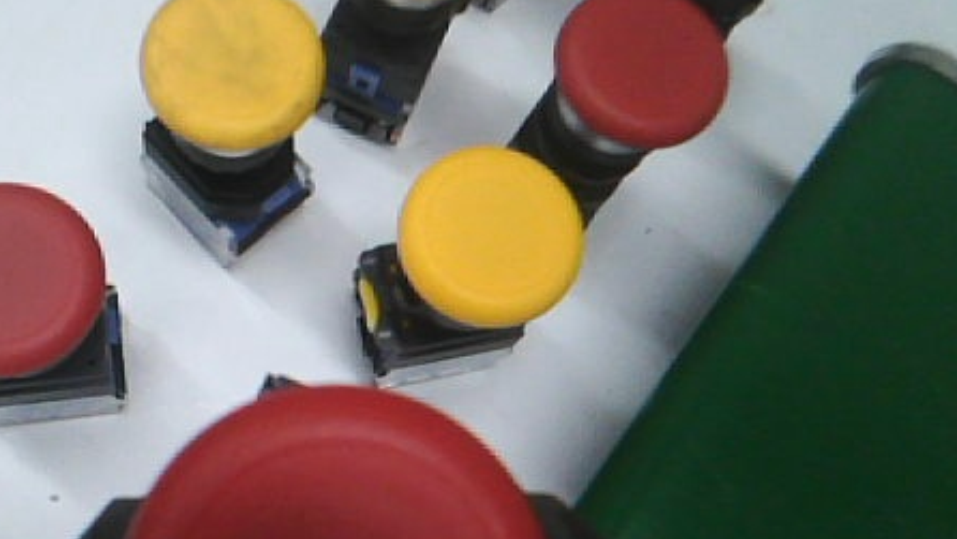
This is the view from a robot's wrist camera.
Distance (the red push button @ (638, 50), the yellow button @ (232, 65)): 0.087 metres.
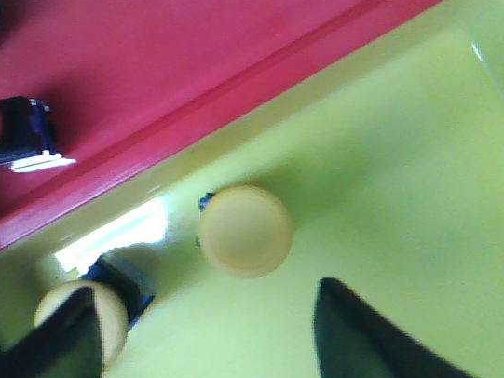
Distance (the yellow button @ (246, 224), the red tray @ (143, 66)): 0.126 metres.
